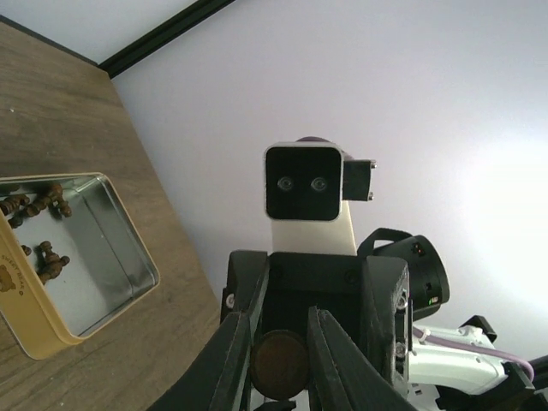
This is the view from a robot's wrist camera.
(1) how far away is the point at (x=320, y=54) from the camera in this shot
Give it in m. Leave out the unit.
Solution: 0.732
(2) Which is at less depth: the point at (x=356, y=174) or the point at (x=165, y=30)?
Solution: point at (x=356, y=174)
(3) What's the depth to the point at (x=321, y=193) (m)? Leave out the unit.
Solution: 0.177
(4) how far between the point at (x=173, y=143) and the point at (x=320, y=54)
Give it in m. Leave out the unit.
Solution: 0.392
